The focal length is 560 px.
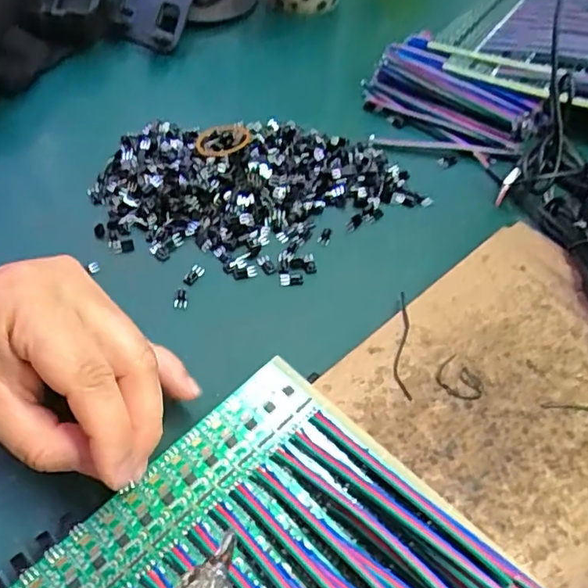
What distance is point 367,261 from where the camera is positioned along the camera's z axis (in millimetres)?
329

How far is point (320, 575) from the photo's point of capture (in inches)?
8.17

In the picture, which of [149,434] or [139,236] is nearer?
[149,434]

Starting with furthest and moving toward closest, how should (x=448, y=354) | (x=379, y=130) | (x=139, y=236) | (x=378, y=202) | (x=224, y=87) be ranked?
(x=224, y=87)
(x=379, y=130)
(x=378, y=202)
(x=139, y=236)
(x=448, y=354)

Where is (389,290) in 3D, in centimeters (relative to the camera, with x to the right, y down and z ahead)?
(4.9, 0.0, 32.3)

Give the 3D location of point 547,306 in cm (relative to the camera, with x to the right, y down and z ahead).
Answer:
(12.3, 0.9, 30.7)

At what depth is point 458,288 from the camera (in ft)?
1.01

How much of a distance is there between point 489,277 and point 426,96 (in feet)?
0.48

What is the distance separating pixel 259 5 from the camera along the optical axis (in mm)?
475

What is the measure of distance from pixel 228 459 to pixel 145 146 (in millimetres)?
212

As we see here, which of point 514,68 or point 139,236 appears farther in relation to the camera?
point 514,68

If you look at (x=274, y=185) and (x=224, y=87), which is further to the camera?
(x=224, y=87)

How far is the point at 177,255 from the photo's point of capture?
0.31 meters

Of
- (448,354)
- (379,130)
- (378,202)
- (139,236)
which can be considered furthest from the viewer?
(379,130)

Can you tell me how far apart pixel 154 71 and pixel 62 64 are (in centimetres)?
6.6

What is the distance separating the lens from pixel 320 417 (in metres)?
0.25

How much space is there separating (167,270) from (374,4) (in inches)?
13.07

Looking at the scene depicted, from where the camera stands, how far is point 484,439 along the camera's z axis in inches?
10.10

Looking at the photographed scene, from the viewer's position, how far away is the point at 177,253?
0.31m

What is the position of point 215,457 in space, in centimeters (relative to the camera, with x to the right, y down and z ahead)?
(-3.4, 7.0, 23.0)

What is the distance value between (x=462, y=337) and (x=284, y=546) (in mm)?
137

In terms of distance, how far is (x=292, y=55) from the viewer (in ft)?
1.55

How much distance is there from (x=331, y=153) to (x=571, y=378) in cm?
18.5
